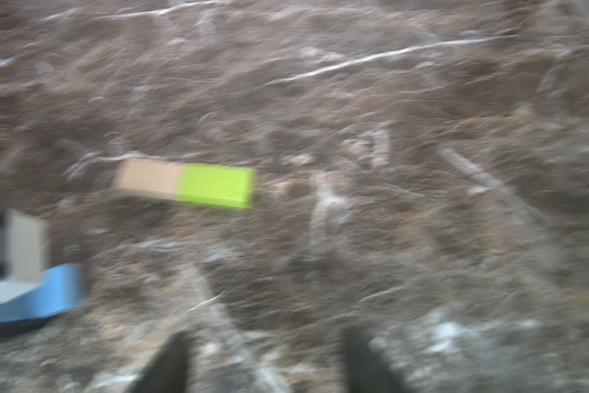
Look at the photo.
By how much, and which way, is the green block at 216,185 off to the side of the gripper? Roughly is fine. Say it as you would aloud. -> left by four centimetres
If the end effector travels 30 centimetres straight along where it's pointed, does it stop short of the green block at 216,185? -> no
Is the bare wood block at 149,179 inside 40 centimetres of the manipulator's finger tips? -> yes
